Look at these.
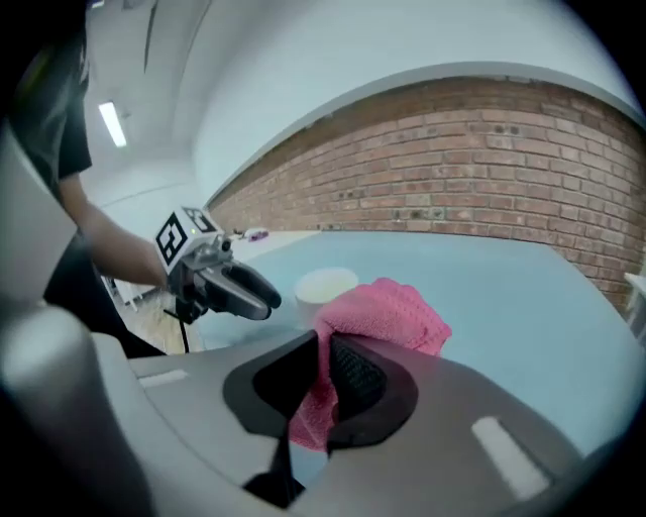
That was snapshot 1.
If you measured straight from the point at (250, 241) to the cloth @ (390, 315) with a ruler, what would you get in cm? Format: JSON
{"answer_cm": 115.8}
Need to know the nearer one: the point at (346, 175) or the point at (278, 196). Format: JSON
{"answer": "point at (346, 175)"}
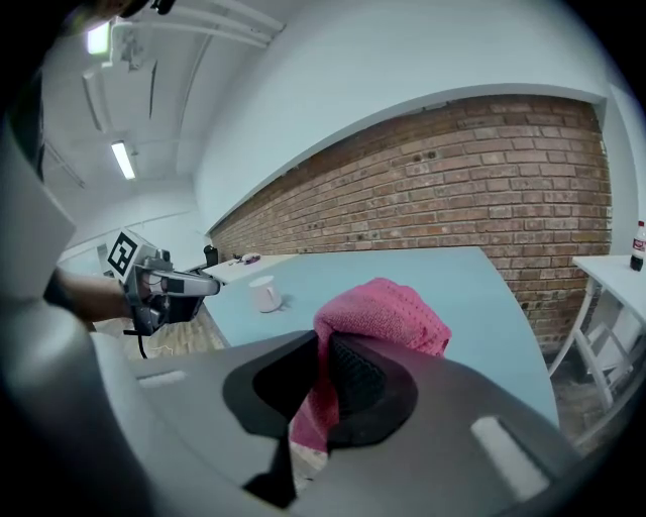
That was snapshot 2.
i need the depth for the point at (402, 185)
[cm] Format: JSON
{"answer_cm": 66.5}
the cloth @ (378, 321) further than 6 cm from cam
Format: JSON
{"answer": true}
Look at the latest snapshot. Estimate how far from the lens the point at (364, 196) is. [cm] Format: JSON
{"answer_cm": 80.2}
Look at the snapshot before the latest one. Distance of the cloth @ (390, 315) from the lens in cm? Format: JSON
{"answer_cm": 9.5}
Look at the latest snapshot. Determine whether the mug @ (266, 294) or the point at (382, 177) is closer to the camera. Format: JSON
{"answer": "mug @ (266, 294)"}
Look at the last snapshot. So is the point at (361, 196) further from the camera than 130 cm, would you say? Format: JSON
{"answer": false}
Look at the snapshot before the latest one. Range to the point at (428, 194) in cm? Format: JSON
{"answer_cm": 56.1}
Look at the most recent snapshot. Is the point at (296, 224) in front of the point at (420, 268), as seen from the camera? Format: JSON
{"answer": false}
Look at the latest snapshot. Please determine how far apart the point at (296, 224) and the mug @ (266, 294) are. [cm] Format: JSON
{"answer_cm": 86.8}
